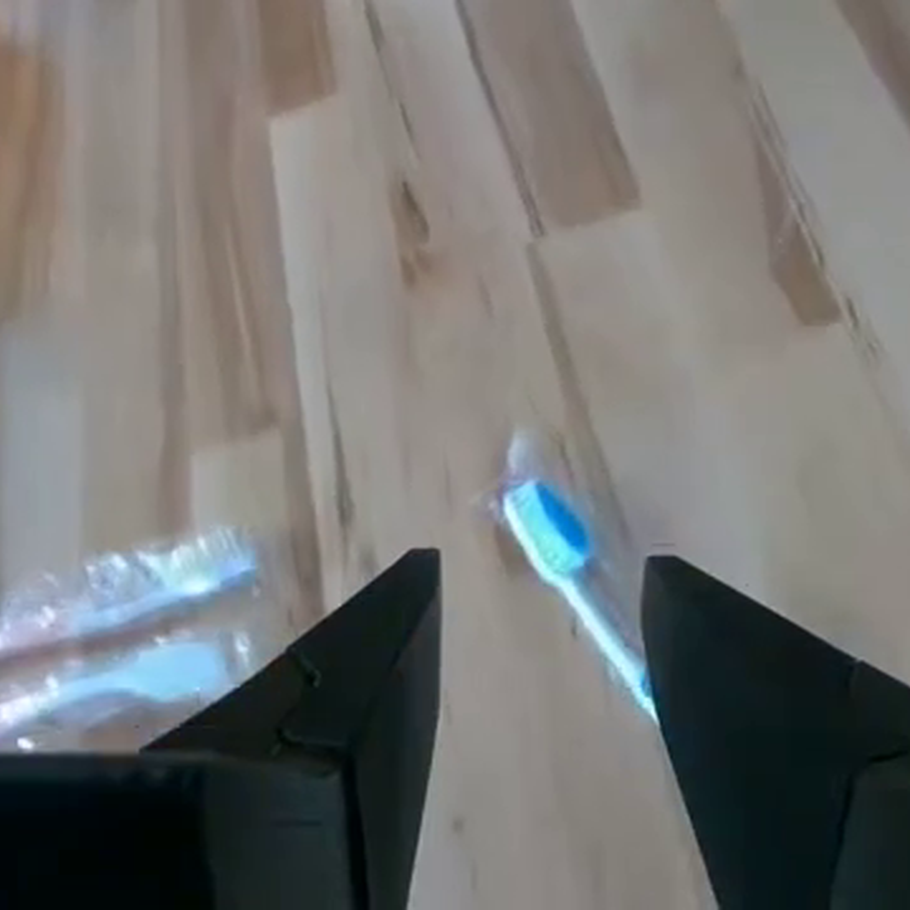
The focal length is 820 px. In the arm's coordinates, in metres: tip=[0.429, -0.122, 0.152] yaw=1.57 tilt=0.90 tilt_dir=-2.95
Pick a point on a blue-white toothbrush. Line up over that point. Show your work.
Blue-white toothbrush: pixel (557, 562)
Where the gripper would land: (621, 770)
Error right in the picture ≈ -0.011 m
Error up in the picture ≈ 0.053 m
Picture right, in the arm's axes = (cos(yaw), sin(yaw)) = (cos(1.57), sin(1.57)) = (0.001, 1.000)
Picture up, in the arm's axes = (-sin(yaw), cos(yaw)) = (-1.000, 0.001)
Move = error right * picture right + error up * picture up = -0.011 * (0.001, 1.000) + 0.053 * (-1.000, 0.001) = (-0.053, -0.011) m
Target = tip + move = (0.429, -0.122) + (-0.053, -0.011) = (0.376, -0.133) m
Length of the move = sqrt((-0.053)^2 + (-0.011)^2) = 0.054 m
Lined up already (within 0.02 m)? 0.054 >= 0.02, so no
